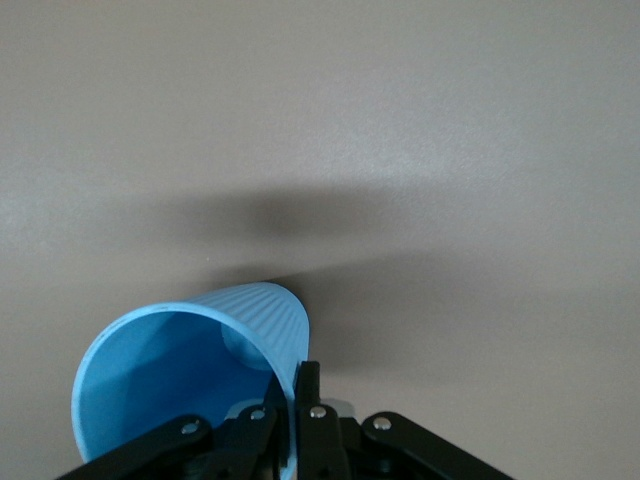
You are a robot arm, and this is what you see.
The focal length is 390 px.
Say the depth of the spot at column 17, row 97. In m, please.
0.237 meters.

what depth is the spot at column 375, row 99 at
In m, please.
0.222 meters.

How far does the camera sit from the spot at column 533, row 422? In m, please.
0.242 meters.

